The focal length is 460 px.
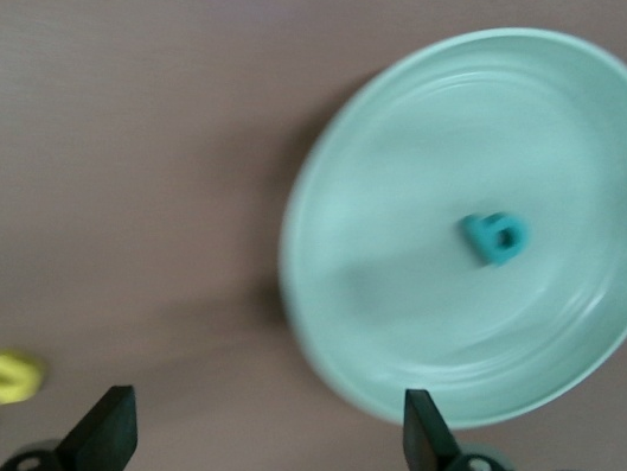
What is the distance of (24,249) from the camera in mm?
212

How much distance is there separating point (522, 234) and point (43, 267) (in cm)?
23.8

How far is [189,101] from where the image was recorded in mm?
205

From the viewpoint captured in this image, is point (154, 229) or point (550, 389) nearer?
point (154, 229)

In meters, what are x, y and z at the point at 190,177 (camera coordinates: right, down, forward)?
(-0.058, -0.027, 0.215)

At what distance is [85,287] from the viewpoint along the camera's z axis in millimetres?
222

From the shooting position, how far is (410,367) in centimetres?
25.4

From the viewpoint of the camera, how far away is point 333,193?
215mm

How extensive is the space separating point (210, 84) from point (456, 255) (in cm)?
15.0

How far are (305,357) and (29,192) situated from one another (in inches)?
6.27

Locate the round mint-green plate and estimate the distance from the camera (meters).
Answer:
(586, 362), 0.254 meters

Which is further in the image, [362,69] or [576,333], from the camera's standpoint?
[576,333]

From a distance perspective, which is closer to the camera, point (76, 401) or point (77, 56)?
point (77, 56)

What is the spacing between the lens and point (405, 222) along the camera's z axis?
232 millimetres

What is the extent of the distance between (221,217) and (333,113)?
0.241 feet

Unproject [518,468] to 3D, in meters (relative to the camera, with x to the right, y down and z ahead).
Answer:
(0.133, 0.151, 0.300)

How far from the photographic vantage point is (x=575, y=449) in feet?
0.992

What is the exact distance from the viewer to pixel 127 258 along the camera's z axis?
22.1 centimetres
